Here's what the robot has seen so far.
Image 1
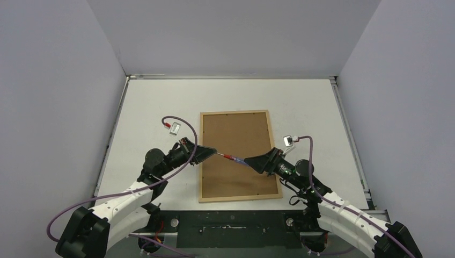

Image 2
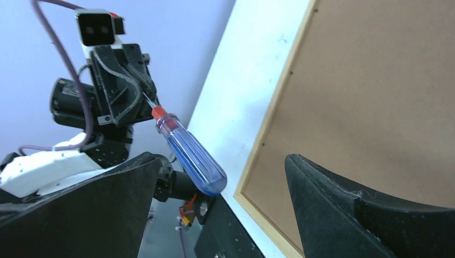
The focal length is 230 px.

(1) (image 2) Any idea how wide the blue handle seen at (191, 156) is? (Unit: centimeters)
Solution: Approximately 1.8 centimetres
